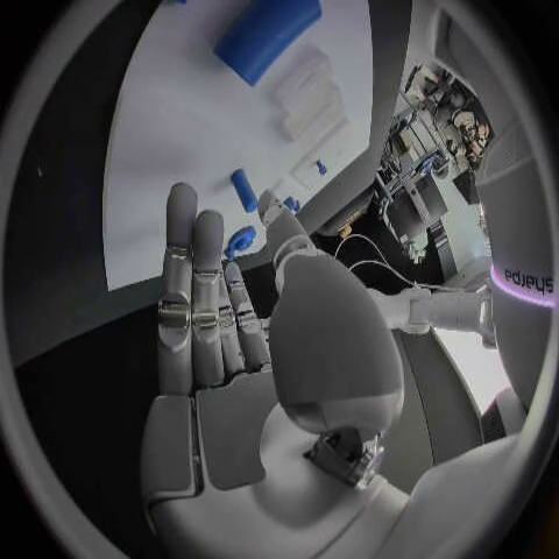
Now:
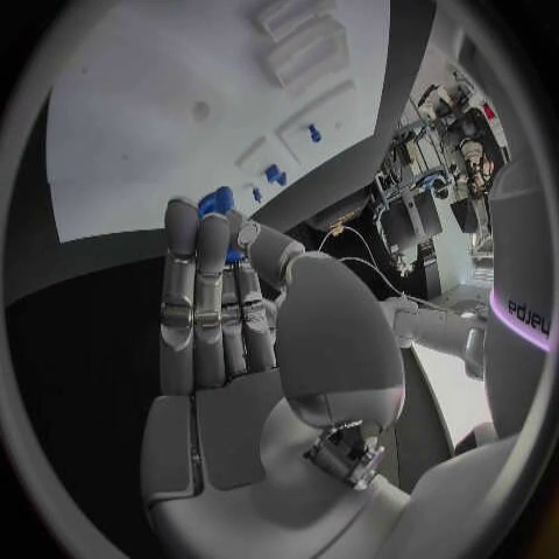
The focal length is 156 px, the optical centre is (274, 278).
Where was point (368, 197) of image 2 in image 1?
[372, 194]
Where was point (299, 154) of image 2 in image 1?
[309, 183]
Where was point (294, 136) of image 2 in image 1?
[304, 173]
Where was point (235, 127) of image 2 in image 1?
[260, 177]
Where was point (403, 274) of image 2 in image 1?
[417, 260]
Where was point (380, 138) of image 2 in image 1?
[374, 146]
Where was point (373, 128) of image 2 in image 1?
[367, 141]
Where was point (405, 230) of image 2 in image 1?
[412, 218]
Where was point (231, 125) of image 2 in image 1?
[257, 177]
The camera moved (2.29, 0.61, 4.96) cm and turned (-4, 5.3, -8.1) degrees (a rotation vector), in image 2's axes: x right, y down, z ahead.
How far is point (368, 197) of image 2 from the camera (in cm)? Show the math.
Match in image 1: (372, 194)
Lens distortion: too large to triangulate
Depth ≈ 123.7 cm
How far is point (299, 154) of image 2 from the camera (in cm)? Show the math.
Match in image 1: (309, 183)
Lens distortion: too large to triangulate
Depth ≈ 23.3 cm
